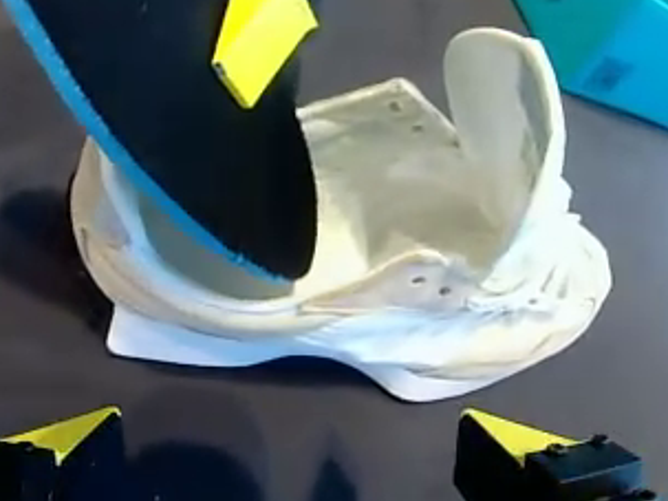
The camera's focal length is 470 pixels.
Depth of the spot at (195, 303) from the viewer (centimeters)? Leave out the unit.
14.9

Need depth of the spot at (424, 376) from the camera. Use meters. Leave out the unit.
0.224

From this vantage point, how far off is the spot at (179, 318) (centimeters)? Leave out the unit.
15.7

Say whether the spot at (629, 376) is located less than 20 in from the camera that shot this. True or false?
true

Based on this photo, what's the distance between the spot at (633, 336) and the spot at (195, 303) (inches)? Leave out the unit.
12.8

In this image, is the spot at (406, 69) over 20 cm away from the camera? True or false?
true

